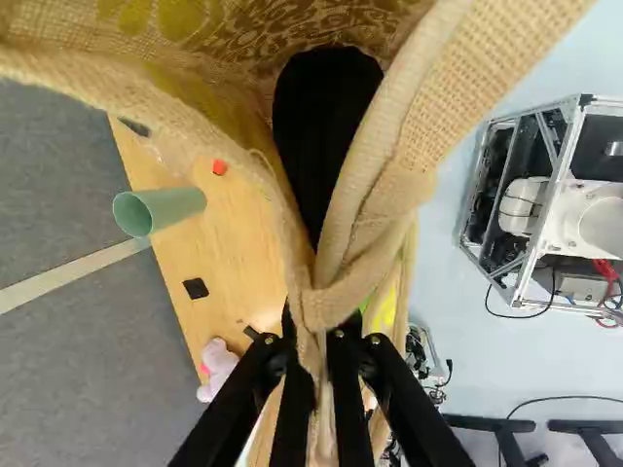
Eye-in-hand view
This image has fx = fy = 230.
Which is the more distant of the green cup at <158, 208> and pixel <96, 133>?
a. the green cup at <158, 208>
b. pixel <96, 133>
b.
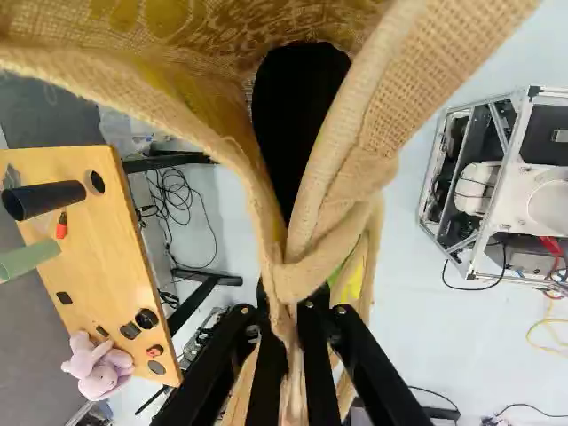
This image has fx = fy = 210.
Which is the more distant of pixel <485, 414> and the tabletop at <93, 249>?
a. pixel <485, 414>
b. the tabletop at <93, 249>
a.
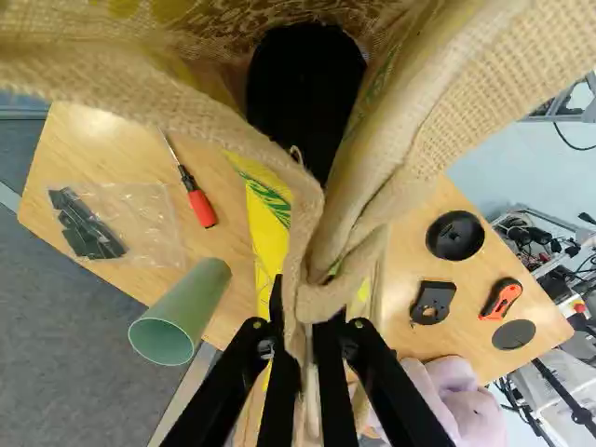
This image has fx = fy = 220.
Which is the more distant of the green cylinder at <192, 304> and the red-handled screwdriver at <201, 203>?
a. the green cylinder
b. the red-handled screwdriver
b.
